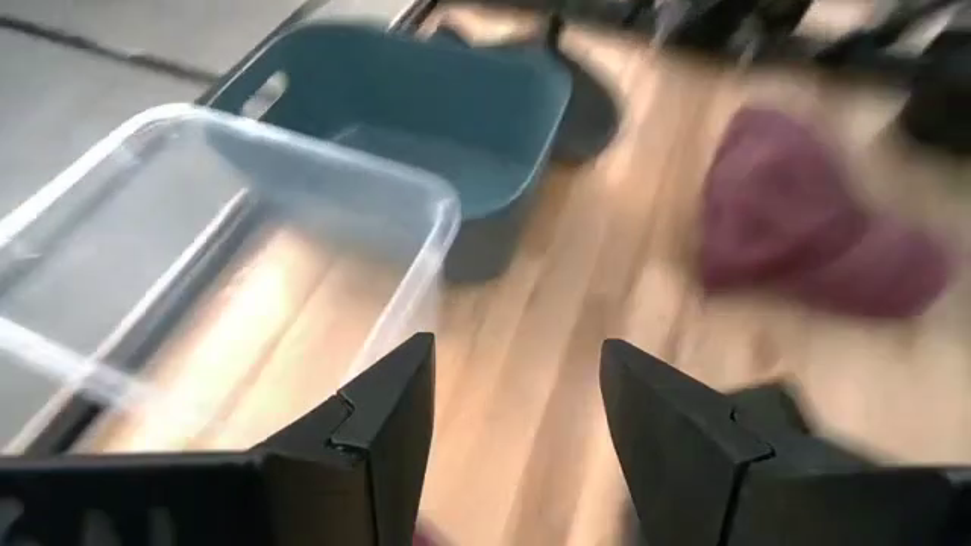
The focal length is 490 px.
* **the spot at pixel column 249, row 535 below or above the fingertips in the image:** Below.
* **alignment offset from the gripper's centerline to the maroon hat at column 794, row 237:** Right: 23.3 centimeters and down: 4.8 centimeters.
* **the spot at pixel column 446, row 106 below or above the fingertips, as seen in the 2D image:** Above.
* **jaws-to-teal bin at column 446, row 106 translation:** Left: 5.4 centimeters, up: 4.8 centimeters and forward: 42.0 centimeters.
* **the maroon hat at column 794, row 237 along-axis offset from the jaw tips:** 28.2 centimeters.
